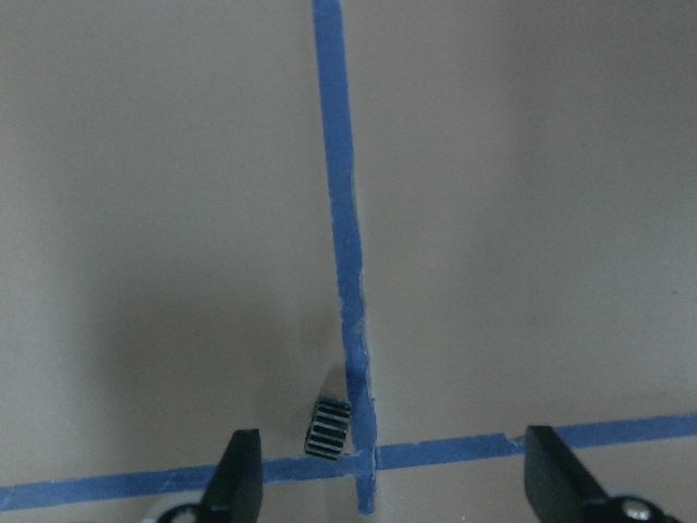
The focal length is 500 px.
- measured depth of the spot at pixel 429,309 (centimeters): 19
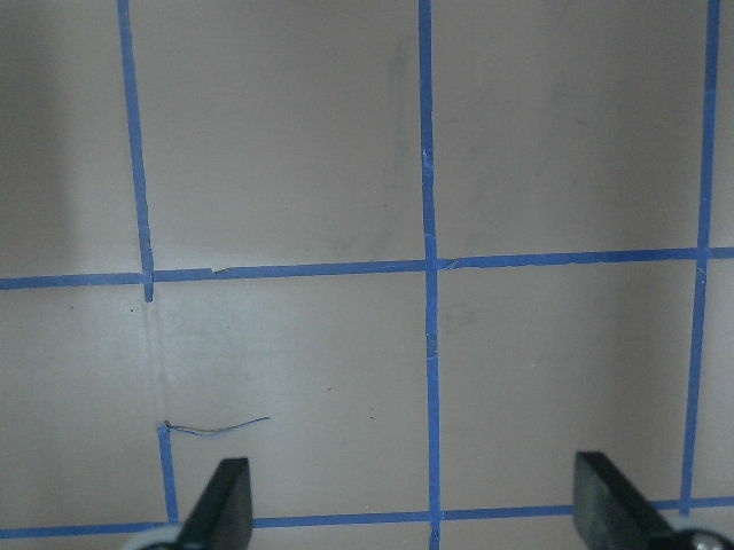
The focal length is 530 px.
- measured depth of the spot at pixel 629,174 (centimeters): 45
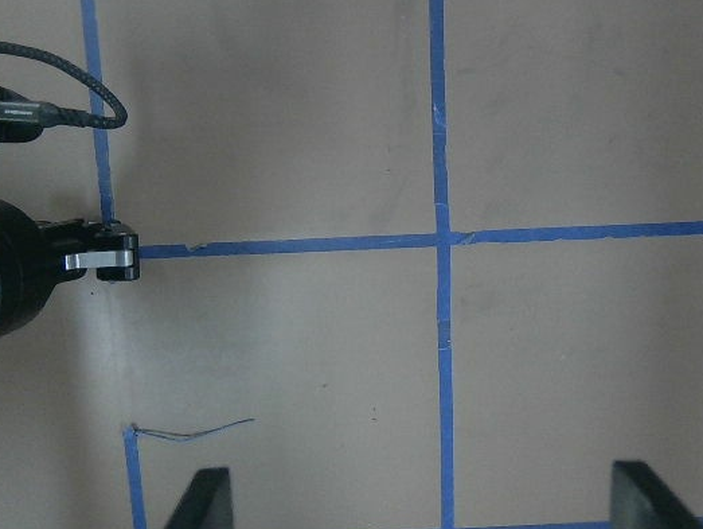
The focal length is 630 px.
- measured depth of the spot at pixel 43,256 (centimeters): 33
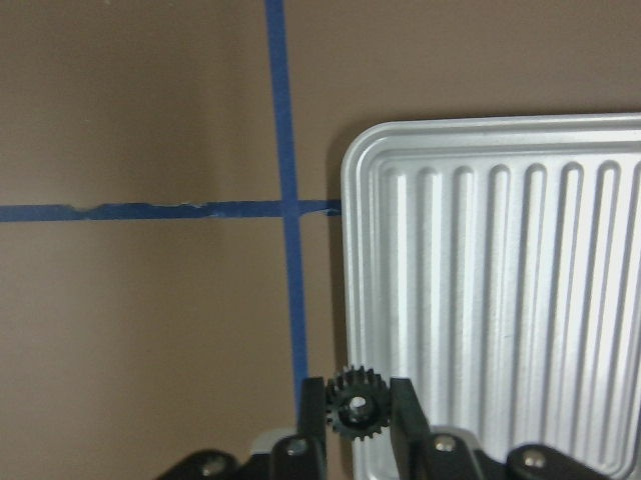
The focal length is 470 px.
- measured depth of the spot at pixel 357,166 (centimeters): 26
